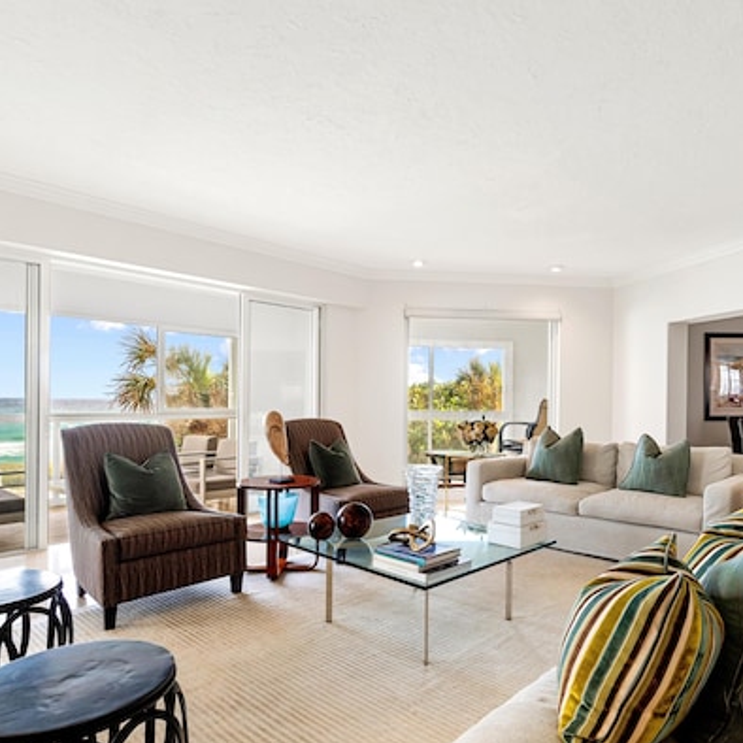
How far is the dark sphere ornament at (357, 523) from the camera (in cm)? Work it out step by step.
Edges: (354, 501), (354, 540)
Real span: about 19.7 cm
Span in the image = 540 - 501 = 39 px
Focal length: about 590 px
Distance = focal length * real span / span in the image = 590 * 19.7 / 39 = 298.0 cm
